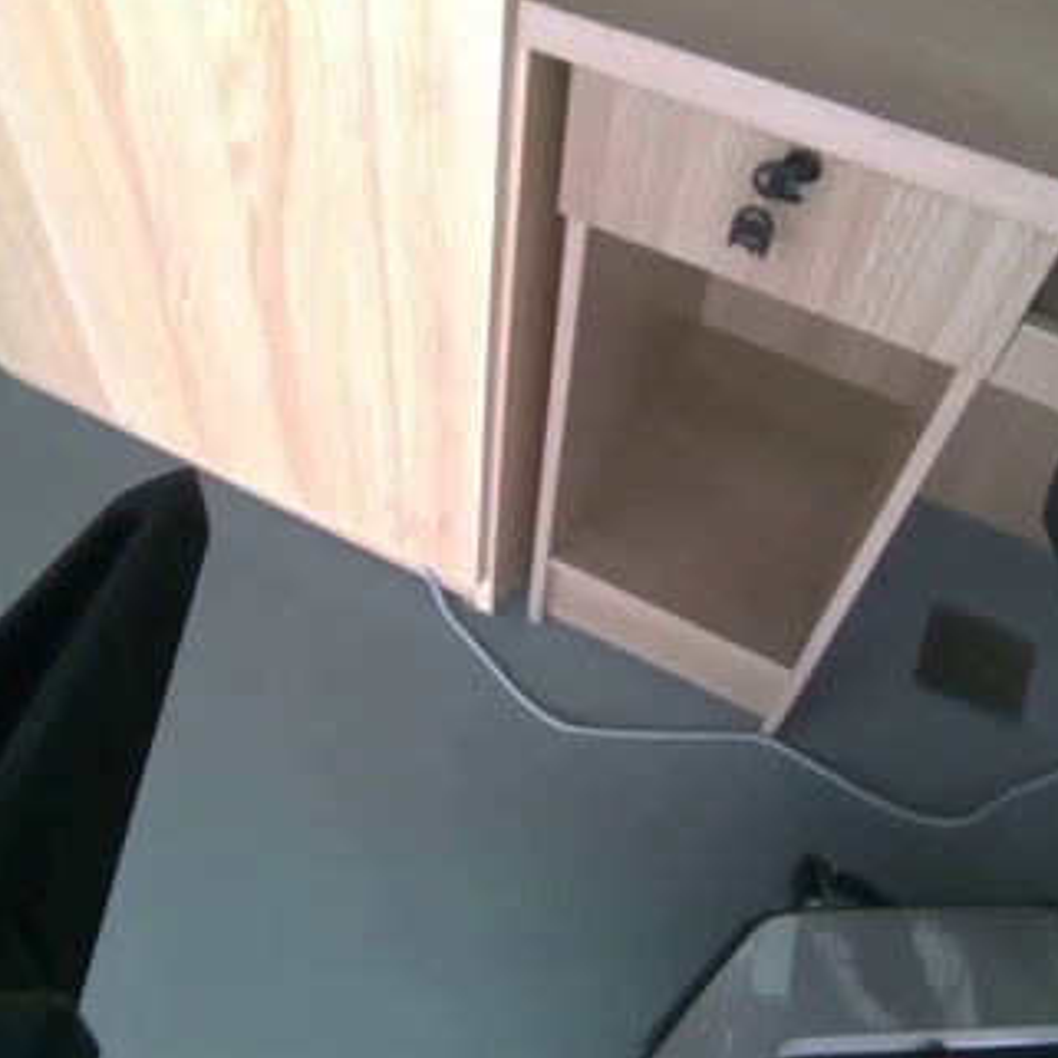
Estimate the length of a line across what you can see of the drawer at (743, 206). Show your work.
True size ~ 26.2 cm
Endpoints: (567, 142), (1007, 302)
Apparent size = sqrt((1007 - 567)**2 + (302 - 142)**2) = 468 px
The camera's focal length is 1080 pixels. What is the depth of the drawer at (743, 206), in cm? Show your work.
Depth = focal length * true size / apparent size = 1080 * 26.2 / 468 = 60.5 cm
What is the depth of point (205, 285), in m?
0.886
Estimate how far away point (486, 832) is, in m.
1.004
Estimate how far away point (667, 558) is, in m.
1.029
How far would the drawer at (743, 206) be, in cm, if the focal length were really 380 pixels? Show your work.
Depth = focal length * true size / apparent size = 380 * 26.2 / 468 = 21.3 cm
